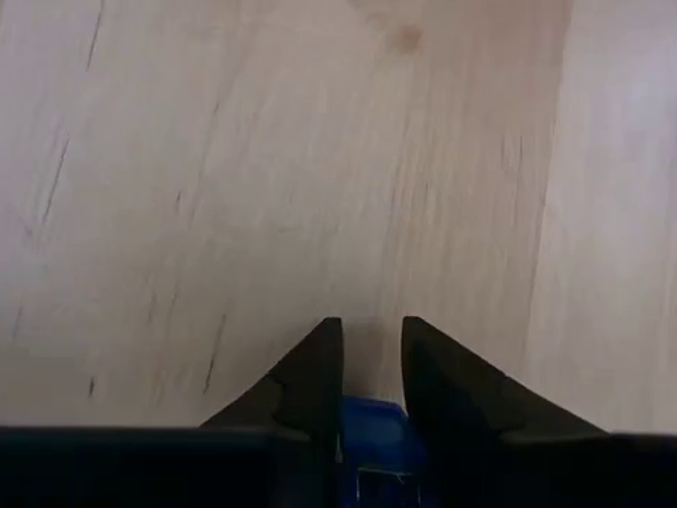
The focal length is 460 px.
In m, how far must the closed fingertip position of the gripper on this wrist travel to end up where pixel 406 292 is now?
0.015

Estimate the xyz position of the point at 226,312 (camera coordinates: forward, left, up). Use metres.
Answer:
(0.101, 0.025, -0.013)

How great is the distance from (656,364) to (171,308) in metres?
0.139

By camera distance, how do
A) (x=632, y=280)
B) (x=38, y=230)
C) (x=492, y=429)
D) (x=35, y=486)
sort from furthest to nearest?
(x=632, y=280)
(x=38, y=230)
(x=492, y=429)
(x=35, y=486)

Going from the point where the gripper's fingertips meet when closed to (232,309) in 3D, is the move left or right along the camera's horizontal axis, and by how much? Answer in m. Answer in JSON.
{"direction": "left", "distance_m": 0.031}

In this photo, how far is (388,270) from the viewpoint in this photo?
11.3 cm

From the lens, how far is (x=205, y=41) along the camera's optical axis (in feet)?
0.336

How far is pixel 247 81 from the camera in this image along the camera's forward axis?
105 millimetres

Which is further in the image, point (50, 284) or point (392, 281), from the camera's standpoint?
point (392, 281)

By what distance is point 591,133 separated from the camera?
0.437 ft

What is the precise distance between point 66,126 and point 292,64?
0.051 meters

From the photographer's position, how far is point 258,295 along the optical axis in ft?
0.340

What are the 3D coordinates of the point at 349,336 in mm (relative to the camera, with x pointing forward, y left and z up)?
(109, -2, -20)

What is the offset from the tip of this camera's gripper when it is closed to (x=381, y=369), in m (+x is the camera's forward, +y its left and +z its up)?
(0.002, -0.003, -0.008)

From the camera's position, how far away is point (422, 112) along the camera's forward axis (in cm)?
11.7

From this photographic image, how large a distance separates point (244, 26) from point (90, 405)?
90 mm

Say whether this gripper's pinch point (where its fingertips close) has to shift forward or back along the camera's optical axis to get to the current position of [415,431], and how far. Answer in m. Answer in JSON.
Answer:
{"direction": "back", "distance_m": 0.022}

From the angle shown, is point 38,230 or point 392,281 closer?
point 38,230

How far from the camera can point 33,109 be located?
9.1 centimetres

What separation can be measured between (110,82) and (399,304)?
8.2cm

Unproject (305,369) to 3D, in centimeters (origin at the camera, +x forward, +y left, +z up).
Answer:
(7.6, 0.6, -1.9)

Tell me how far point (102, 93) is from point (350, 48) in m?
0.058

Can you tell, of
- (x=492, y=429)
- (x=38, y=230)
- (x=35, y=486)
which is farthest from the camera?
(x=38, y=230)

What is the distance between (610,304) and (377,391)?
2.96 inches

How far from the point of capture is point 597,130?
13.4 cm

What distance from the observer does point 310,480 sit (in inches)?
2.18

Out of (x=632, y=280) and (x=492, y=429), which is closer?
(x=492, y=429)
